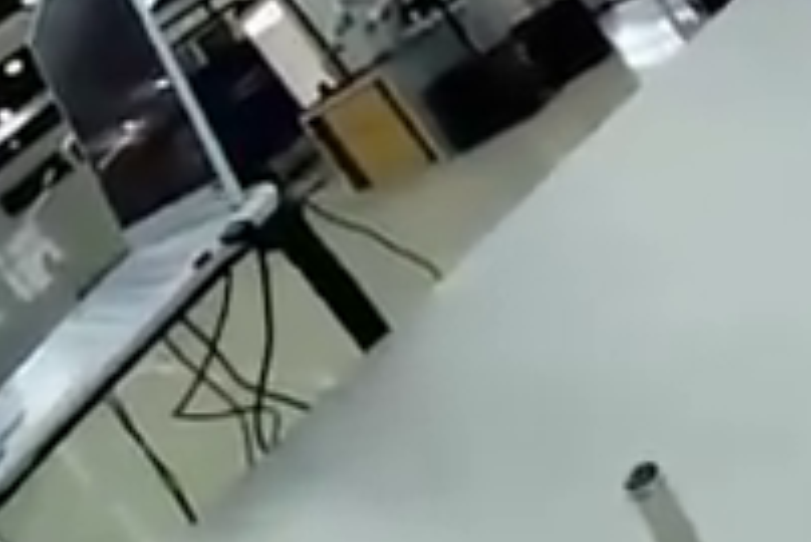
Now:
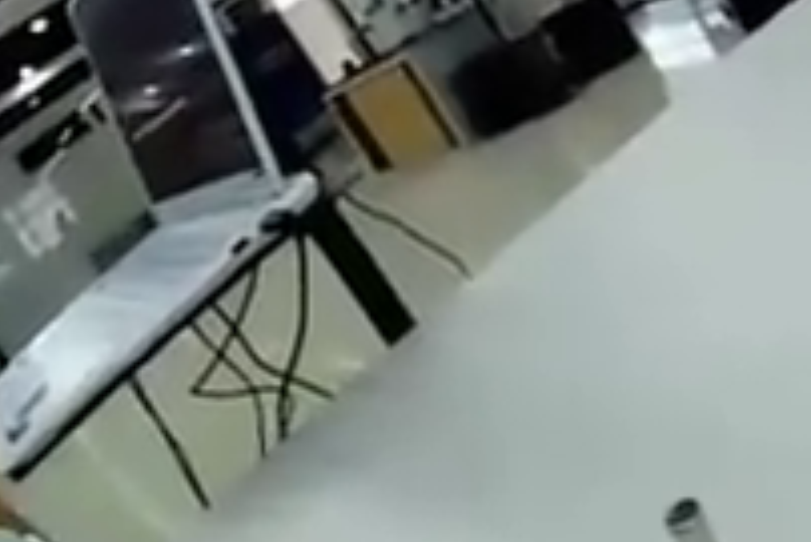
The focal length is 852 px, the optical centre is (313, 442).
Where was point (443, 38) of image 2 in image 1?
[415, 53]
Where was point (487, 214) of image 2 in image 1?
[462, 220]
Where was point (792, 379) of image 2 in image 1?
[761, 344]
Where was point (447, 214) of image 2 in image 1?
[425, 225]
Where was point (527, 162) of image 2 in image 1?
[504, 168]
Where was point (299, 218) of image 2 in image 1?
[261, 229]
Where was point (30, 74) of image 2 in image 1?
[7, 117]
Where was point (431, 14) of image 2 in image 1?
[402, 29]
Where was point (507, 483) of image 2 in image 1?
[481, 474]
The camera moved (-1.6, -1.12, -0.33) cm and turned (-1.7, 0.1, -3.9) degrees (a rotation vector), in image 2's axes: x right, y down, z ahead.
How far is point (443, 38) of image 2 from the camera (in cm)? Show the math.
Same point in image 1: (415, 53)
Lens distortion: too large to triangulate
Depth by eye ≈ 464.9 cm
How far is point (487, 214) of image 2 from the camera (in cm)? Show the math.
Same point in image 1: (462, 220)
Lens distortion: too large to triangulate
Depth by eye ≈ 350.2 cm
